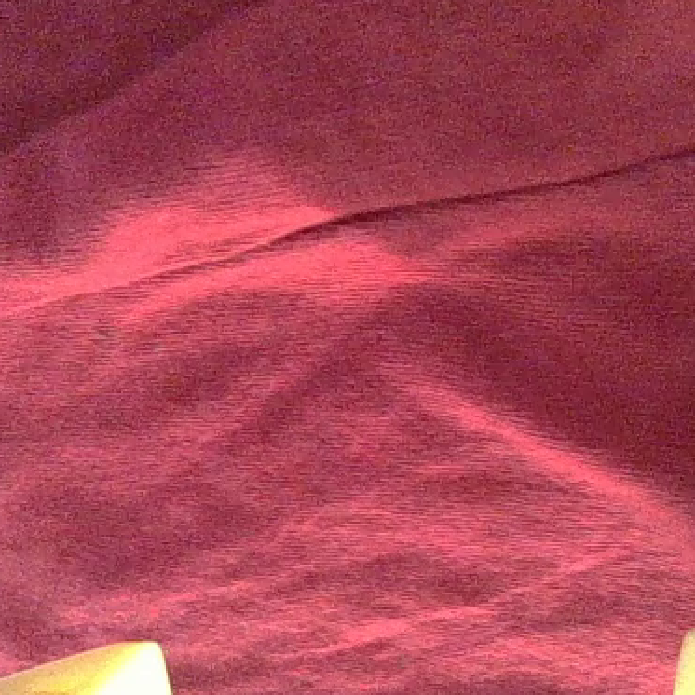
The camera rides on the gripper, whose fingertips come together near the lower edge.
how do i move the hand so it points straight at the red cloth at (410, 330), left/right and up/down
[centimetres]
0.2 centimeters to the left, then 3.5 centimeters up
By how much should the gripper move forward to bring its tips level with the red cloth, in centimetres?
~3.1 centimeters
